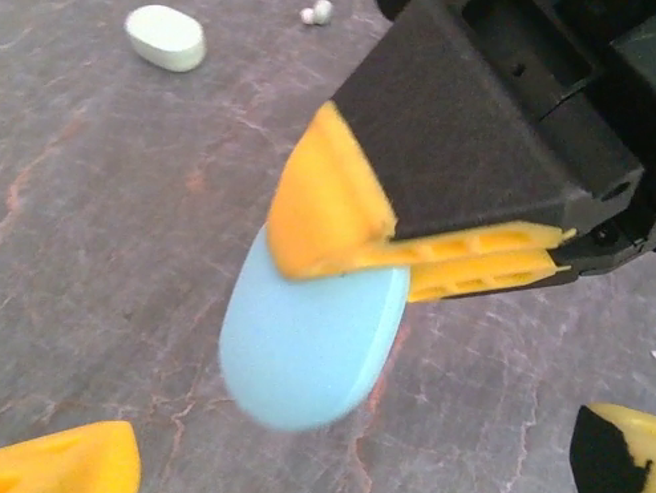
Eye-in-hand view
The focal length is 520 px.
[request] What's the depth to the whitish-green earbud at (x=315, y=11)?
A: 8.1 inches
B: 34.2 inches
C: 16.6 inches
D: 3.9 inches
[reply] C
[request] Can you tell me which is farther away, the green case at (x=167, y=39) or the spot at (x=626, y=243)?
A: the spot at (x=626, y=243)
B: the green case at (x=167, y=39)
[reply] B
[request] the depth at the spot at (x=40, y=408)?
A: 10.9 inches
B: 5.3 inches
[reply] A
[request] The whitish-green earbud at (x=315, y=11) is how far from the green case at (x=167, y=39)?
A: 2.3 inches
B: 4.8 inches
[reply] B
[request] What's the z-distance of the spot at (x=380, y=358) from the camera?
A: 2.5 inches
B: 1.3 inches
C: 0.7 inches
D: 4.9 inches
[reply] D
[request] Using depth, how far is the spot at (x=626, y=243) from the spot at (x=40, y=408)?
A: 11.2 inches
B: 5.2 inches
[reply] A
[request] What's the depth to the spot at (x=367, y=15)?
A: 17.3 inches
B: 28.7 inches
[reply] A
